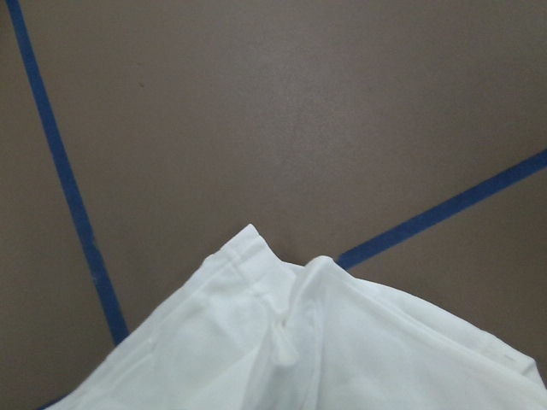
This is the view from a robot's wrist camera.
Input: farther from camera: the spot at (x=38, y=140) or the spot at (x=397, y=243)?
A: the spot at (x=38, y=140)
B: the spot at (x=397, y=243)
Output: A: the spot at (x=38, y=140)
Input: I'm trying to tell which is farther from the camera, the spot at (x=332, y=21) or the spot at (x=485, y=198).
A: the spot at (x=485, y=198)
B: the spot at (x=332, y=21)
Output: B: the spot at (x=332, y=21)
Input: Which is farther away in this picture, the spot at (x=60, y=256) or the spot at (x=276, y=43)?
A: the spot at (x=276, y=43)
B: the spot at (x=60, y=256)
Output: A: the spot at (x=276, y=43)
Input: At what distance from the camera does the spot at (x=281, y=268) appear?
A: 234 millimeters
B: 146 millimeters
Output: A: 234 millimeters
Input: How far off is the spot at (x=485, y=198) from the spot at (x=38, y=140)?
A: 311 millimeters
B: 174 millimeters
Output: A: 311 millimeters
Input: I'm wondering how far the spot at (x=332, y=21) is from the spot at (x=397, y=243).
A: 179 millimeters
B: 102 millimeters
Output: A: 179 millimeters
